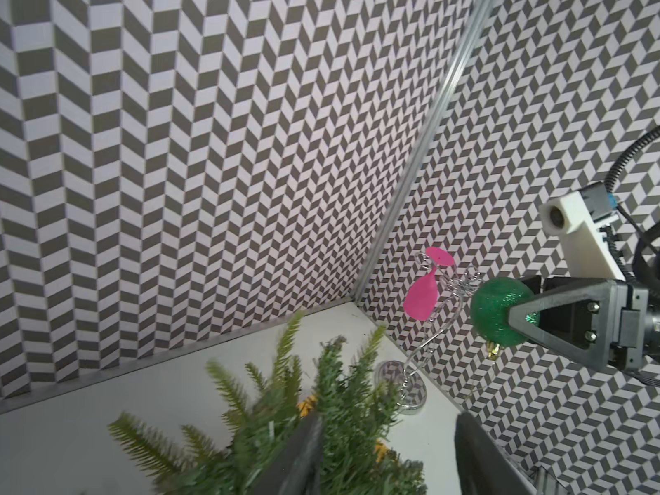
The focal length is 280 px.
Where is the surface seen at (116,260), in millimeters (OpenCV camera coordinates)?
(-306, 20, 455)

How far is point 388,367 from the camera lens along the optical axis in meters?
0.72

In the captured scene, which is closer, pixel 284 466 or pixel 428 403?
pixel 284 466

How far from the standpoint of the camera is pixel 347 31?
1.541 ft

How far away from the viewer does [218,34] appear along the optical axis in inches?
14.95

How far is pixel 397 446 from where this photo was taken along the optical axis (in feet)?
1.84

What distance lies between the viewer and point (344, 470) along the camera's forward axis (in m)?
0.18

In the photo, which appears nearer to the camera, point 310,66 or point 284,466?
point 284,466

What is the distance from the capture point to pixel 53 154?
0.36 metres

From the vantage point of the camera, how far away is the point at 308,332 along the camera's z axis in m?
0.77

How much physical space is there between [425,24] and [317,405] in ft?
2.20

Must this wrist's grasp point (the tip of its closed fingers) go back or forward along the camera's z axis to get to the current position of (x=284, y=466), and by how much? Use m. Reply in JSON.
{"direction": "back", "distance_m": 0.025}

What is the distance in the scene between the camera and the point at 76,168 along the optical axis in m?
0.38

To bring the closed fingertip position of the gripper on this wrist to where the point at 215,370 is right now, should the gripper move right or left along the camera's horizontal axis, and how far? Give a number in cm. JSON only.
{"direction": "left", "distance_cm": 9.9}

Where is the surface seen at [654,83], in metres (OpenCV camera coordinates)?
(0.575, -0.276, 0.424)

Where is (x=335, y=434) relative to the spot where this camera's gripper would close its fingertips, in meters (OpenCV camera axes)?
(-0.009, 0.067, 0.096)

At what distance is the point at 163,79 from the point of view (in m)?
0.38

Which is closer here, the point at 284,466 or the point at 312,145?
the point at 284,466

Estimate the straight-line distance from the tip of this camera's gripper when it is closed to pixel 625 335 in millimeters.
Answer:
207

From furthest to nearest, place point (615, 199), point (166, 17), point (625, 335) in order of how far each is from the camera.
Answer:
point (166, 17) > point (615, 199) > point (625, 335)

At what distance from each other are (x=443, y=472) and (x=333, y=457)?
536 millimetres

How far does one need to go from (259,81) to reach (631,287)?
482mm

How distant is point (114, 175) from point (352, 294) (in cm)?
70.0

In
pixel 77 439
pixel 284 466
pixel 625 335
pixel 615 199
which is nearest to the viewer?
pixel 284 466

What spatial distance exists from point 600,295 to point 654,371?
0.56 metres

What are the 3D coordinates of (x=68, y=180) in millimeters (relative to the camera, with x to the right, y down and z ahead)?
(-301, -72, 378)

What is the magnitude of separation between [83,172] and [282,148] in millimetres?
261
